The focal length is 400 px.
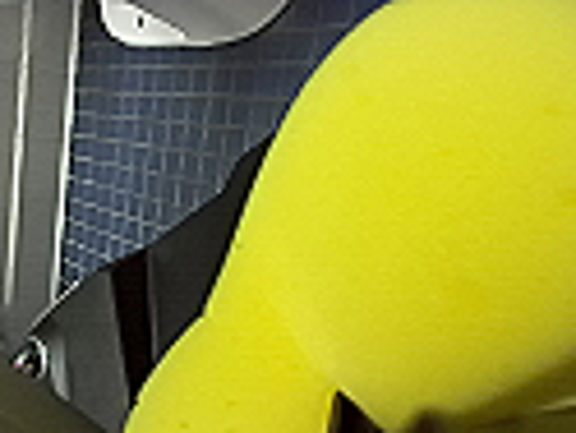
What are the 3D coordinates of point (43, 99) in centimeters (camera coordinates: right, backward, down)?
(-56.1, -94.4, -27.1)

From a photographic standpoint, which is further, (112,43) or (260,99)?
(112,43)

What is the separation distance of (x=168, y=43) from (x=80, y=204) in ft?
1.475

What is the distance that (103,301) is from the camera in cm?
45.0

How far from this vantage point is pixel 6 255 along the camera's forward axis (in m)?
0.947

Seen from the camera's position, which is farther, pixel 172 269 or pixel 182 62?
pixel 182 62

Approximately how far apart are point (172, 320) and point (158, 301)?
0.035m

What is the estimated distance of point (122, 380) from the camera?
41.7cm

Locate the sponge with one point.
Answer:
(467,200)

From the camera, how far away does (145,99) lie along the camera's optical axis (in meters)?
0.822

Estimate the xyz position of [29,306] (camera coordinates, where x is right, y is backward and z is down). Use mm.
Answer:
(-629, -999, 220)

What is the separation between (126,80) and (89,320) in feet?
1.887

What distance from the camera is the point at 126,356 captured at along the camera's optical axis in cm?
42.7

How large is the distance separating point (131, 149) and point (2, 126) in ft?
1.006

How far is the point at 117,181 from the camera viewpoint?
88.1 centimetres

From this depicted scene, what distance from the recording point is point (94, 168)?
3.062 ft

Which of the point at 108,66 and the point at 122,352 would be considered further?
the point at 108,66

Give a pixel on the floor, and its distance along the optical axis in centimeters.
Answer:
(145, 122), 82.3 centimeters

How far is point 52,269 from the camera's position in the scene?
3.356ft
